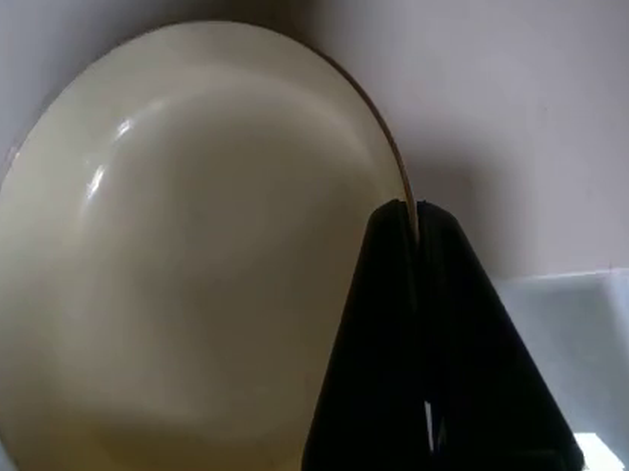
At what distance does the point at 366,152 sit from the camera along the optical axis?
148 mm

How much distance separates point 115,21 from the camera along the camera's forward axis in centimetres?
19.6

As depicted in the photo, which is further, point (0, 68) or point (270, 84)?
point (0, 68)

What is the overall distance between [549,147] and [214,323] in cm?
12.6

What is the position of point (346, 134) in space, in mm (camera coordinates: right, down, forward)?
(10, -32, 152)

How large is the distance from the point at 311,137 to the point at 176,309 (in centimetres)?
7.4

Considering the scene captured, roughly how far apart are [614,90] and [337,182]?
0.093 m

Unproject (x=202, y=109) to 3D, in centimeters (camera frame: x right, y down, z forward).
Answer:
(-3.7, -4.2, 16.9)

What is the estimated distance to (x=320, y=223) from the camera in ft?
0.524

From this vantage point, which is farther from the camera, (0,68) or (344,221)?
(0,68)

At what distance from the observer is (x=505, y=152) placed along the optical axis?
6.21 inches

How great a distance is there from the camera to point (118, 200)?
0.180 meters

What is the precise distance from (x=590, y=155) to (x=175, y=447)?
0.538ft

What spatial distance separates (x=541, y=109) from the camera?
15.3cm

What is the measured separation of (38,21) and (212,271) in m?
0.128

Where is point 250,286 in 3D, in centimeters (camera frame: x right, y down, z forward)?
(-2.1, 1.7, 16.9)

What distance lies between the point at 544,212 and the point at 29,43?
0.683ft

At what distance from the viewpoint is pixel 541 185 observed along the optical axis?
157mm

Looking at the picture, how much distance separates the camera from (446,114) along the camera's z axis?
6.24 inches

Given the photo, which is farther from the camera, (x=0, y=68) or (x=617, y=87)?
(x=0, y=68)

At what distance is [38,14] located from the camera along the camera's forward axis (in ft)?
0.684
